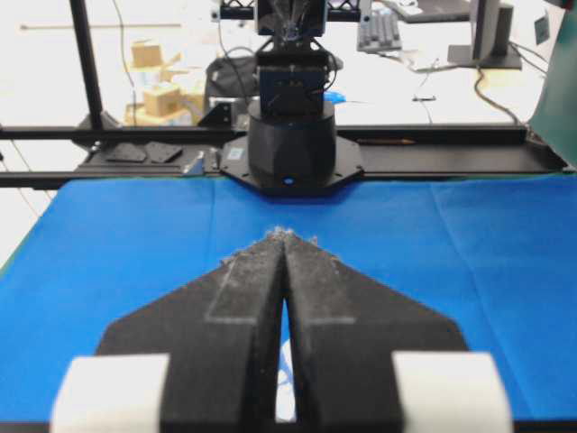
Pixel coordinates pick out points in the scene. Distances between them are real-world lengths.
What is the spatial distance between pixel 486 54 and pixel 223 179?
102.3 cm

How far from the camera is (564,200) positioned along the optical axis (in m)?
0.75

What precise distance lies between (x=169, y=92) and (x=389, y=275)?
224.9 centimetres

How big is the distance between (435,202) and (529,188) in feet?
0.44

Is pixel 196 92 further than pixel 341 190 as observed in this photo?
Yes

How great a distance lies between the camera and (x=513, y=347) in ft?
1.74

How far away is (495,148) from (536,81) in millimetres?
524

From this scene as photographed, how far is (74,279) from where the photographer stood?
0.61 meters

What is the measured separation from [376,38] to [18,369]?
4.499 ft

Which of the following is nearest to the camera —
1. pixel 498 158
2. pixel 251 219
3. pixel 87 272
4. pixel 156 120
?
pixel 87 272

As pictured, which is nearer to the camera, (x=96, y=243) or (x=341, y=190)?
(x=96, y=243)

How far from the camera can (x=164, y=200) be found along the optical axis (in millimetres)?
753

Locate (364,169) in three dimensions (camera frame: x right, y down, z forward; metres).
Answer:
(0.108, -0.077, 0.794)

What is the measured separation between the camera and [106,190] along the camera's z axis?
30.44 inches

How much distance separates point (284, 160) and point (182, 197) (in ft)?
0.46

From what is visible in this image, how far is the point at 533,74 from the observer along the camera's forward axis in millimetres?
1375

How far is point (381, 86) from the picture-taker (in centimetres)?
126.4

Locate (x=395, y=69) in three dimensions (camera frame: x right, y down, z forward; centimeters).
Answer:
(26.1, -37.1, 138.6)

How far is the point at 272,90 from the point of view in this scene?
74.8 cm

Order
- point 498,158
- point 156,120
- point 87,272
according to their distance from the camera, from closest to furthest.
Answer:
point 87,272 → point 498,158 → point 156,120

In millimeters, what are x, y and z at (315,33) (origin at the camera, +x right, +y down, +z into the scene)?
(37, -227, 692)

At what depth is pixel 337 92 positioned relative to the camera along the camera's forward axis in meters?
1.22

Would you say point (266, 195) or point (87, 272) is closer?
point (87, 272)
